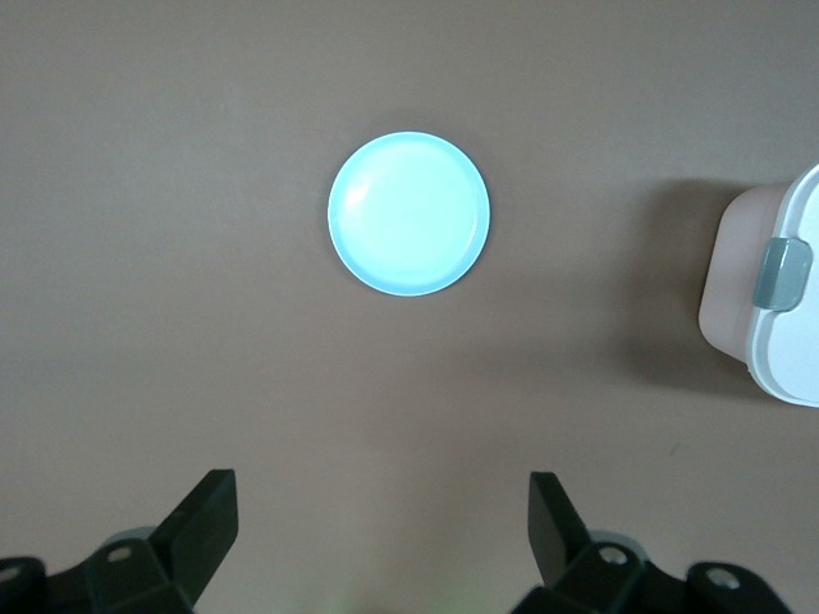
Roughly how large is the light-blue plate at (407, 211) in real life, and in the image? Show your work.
Physical span: about 18.7 cm
Edges: (351, 271), (466, 156)
Apparent span = sqrt((466 - 351)^2 + (271 - 156)^2) = 163 px
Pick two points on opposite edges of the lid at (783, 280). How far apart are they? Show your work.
Physical span: about 18.5 cm
Edges: (783, 201), (783, 398)
Apparent span = 398 - 201 = 197 px
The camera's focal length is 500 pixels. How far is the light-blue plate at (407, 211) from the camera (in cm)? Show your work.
Depth = focal length * physical span / apparent span = 500 * 18.7 / 163 = 57.4 cm
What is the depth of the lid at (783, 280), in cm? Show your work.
Depth = focal length * physical span / apparent span = 500 * 18.5 / 197 = 47.0 cm
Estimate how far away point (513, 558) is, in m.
0.665
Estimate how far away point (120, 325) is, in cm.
61.1
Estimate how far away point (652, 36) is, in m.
0.554
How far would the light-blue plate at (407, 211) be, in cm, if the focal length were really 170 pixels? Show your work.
Depth = focal length * physical span / apparent span = 170 * 18.7 / 163 = 19.5 cm
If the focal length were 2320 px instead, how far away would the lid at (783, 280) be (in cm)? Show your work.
Depth = focal length * physical span / apparent span = 2320 * 18.5 / 197 = 217.9 cm
